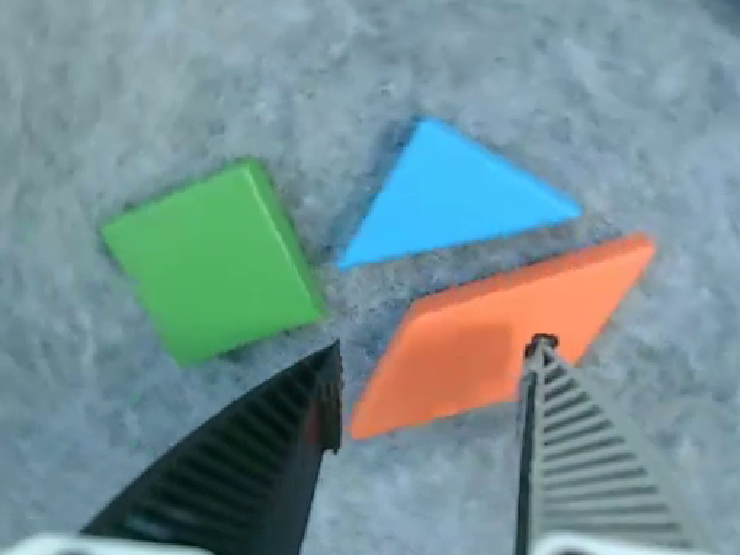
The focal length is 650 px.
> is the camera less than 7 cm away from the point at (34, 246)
no
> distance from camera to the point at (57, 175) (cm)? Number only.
14.0
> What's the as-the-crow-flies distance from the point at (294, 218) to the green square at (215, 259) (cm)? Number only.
1.9
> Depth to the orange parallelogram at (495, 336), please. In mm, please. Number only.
137
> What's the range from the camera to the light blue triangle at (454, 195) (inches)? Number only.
4.9
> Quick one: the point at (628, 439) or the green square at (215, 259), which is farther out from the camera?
green square at (215, 259)
